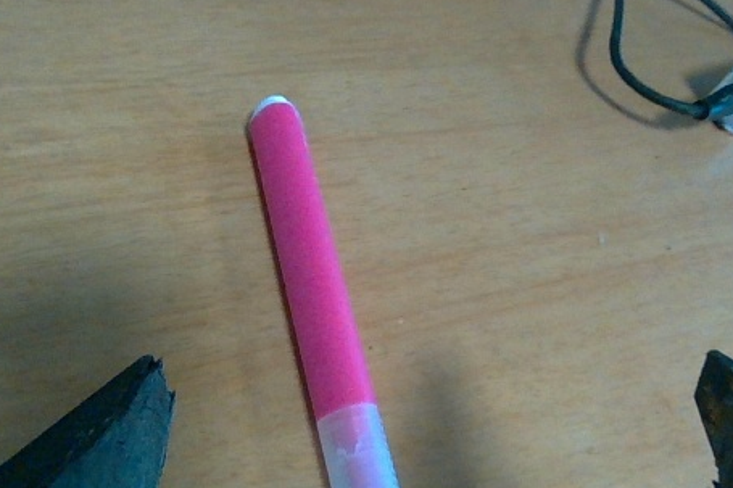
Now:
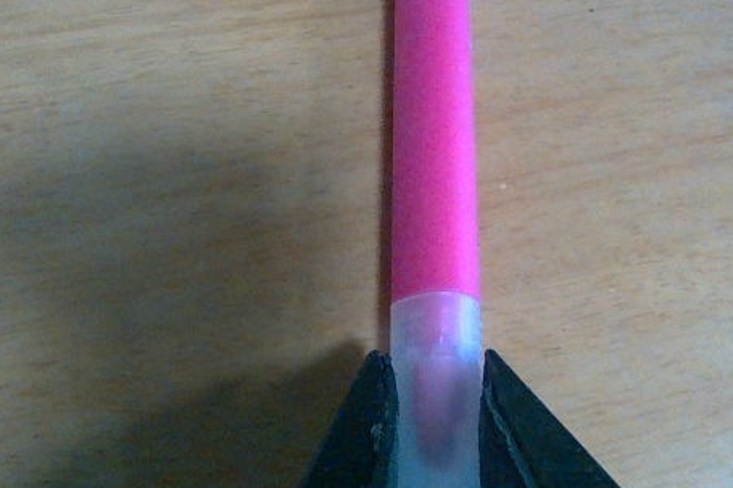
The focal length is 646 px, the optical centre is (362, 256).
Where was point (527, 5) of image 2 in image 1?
[417, 185]
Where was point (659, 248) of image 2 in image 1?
[513, 365]
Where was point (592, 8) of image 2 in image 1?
[463, 187]
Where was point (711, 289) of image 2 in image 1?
[550, 394]
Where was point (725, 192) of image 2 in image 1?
[560, 322]
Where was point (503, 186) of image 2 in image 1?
[401, 321]
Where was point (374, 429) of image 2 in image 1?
on the gripper
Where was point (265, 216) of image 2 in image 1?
[228, 346]
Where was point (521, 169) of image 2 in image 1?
[413, 309]
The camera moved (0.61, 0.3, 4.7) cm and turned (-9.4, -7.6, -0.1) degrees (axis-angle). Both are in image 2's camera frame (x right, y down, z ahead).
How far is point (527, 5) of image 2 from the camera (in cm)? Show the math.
In image 1: (417, 185)
Lens distortion: small
Corrected for the turn = (417, 185) rotated by (9.4, 7.6, 0.1) degrees = (509, 72)
Parallax in y = 72 - 5 = 67 px
Pixels from centre = 72 - 256 = -184 px
Depth = (focal length * move down - pixels from centre * move ahead) / parallax = (646 * 0.3 - (-184) * 4.7) / 67 = (193.8 - (-864.8)) / 67 = 1058.6 / 67 = 15.8 cm
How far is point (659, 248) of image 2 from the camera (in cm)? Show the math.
In image 1: (513, 365)
Lens distortion: small
Corrected for the turn = (513, 365) rotated by (9.4, 7.6, 0.1) degrees = (604, 260)
Parallax in x = 604 - 659 = -55 px
Pixels from centre = 604 - 362 = 242 px
Depth = (focal length * move right - pixels from centre * move ahead) / parallax = (646 * 0.61 - 242 * 4.7) / (-55) = (394.06 - 1137.4) / (-55) = -743.34 / (-55) = 13.5 cm
